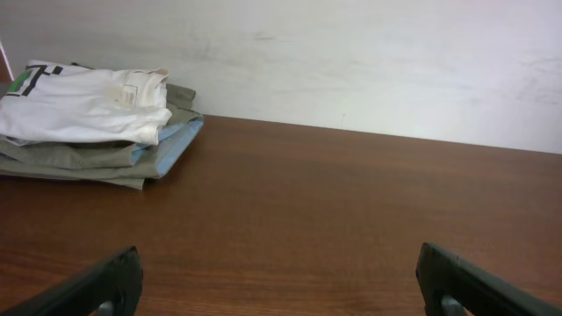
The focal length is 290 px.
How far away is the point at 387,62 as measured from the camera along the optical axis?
57.0 centimetres

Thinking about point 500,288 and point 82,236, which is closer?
point 500,288

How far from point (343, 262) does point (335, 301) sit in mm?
51

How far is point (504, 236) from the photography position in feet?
1.262

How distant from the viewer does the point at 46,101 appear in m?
0.388

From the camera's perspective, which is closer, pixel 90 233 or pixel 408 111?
pixel 90 233

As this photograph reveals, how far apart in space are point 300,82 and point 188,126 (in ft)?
0.831

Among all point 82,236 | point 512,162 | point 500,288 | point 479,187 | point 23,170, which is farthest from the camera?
point 512,162

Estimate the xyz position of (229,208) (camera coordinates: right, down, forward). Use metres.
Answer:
(-0.070, 0.065, 0.375)

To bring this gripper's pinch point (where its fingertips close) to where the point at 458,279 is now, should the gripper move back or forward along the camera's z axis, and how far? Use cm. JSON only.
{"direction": "back", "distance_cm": 2.1}

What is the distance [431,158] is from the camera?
56.8 cm

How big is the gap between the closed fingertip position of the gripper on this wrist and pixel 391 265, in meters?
0.272

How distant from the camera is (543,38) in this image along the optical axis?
1.771ft

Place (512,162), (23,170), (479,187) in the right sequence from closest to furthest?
(23,170)
(479,187)
(512,162)

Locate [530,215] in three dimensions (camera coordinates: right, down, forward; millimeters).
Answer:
(382, 87, 434)

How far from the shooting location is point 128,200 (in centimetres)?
36.5

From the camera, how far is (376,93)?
1.972 ft

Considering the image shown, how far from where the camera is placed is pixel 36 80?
41.2cm

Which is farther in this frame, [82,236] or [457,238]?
[457,238]

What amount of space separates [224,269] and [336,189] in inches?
8.56

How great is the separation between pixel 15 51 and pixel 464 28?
2.921 ft

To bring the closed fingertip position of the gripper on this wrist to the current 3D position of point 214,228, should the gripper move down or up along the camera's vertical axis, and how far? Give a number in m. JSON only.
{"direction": "down", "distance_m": 0.050}

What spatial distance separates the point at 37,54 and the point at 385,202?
2.394ft

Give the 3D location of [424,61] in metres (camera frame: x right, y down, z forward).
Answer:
(0.284, -0.196, 0.567)

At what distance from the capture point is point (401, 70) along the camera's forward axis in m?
0.577

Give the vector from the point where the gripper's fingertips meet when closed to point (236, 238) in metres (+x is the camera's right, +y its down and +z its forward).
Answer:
(-0.052, 0.059, 0.236)

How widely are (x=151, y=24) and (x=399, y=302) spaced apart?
0.607 m
